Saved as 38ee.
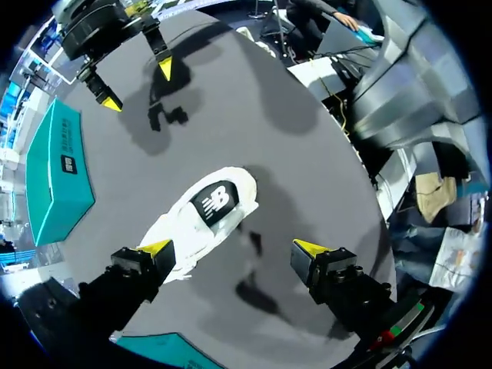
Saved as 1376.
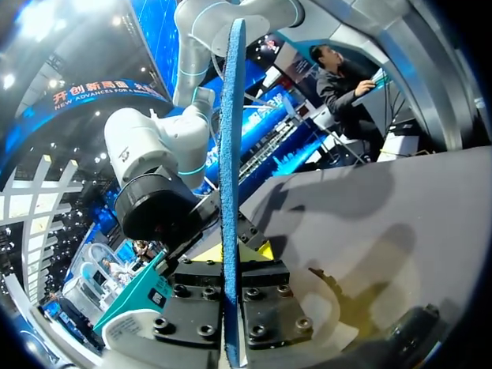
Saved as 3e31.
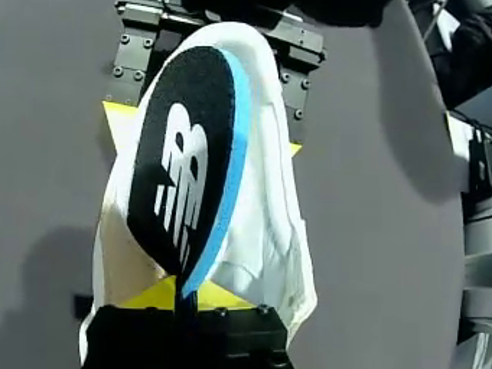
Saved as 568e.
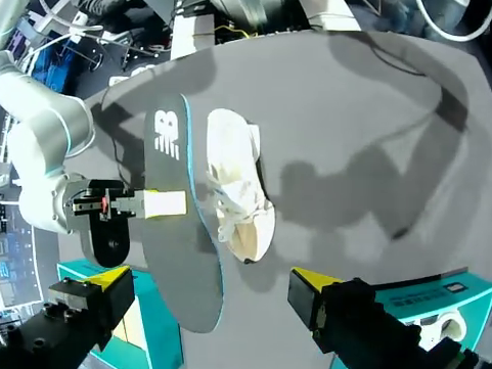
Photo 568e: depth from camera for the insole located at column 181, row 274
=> about 20 cm
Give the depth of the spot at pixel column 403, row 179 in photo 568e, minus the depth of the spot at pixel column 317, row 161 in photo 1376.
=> -222 cm
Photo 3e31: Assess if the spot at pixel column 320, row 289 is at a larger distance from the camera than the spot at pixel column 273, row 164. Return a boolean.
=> true
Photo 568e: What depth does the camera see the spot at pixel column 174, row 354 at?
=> about 42 cm
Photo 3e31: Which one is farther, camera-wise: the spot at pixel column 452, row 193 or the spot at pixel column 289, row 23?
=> the spot at pixel column 452, row 193
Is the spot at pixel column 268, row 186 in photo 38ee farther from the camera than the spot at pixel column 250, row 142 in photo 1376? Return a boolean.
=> false
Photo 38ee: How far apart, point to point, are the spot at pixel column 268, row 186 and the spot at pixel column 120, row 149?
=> about 36 cm
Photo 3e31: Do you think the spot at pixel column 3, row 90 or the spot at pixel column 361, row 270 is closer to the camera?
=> the spot at pixel column 3, row 90
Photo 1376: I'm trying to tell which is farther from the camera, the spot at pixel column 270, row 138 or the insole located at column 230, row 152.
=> the spot at pixel column 270, row 138
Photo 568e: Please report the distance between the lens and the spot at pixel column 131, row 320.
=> about 50 cm
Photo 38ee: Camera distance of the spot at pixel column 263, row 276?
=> about 29 cm
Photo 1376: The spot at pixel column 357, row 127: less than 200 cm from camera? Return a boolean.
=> true
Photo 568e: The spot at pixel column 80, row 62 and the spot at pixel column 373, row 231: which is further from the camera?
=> the spot at pixel column 80, row 62
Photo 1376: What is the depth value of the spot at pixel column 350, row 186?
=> about 29 cm
